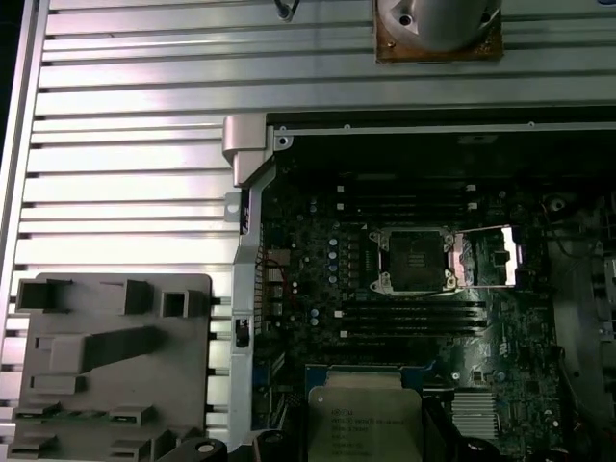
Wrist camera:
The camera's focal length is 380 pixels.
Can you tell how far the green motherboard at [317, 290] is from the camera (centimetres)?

41.5

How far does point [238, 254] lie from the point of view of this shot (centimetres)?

28.6

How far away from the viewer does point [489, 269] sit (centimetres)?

39.6

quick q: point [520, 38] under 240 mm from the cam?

No.

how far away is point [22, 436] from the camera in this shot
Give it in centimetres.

42.4

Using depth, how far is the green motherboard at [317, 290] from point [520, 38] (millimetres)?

407

